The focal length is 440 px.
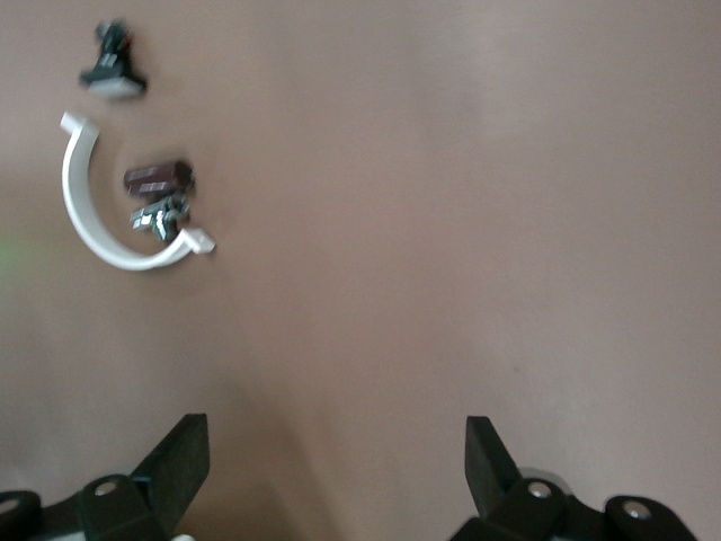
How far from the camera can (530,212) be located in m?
0.344

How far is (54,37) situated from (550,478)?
24.96 inches

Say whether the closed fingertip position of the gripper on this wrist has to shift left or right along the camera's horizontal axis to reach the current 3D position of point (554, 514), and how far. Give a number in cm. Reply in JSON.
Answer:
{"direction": "right", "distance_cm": 5.3}

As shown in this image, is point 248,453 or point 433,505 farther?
point 248,453

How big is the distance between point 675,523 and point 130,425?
549mm

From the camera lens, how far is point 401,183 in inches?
14.49

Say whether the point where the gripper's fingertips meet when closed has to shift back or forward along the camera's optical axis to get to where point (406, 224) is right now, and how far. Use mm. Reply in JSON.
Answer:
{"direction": "forward", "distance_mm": 209}

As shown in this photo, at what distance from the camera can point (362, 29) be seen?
0.354m

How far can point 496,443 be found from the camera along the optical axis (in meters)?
0.130

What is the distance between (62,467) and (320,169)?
1.677ft

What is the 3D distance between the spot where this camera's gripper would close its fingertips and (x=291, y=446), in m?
0.313

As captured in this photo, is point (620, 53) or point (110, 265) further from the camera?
point (110, 265)

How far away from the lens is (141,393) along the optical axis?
19.38 inches

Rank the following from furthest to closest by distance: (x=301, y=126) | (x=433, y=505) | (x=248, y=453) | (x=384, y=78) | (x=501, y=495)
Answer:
(x=248, y=453) → (x=433, y=505) → (x=301, y=126) → (x=384, y=78) → (x=501, y=495)

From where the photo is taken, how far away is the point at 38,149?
468 millimetres

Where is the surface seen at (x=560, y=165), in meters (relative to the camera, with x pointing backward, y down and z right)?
(-0.332, -0.084, 0.150)

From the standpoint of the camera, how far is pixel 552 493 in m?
0.103

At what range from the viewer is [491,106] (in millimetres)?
338

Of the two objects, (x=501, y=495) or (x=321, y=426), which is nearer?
(x=501, y=495)

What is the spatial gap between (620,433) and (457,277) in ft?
0.602

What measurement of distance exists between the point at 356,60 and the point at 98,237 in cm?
32.0

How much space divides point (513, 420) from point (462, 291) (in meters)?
0.123

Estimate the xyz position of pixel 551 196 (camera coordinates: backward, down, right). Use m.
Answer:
(-0.338, -0.061, 0.146)

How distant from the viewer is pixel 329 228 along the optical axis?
393 mm

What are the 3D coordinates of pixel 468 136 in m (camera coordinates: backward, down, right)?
(-0.347, -0.110, 0.083)

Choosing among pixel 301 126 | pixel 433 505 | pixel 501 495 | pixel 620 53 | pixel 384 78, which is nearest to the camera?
pixel 501 495

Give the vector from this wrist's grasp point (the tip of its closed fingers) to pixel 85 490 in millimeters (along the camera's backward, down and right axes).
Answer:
(60, -10, -57)
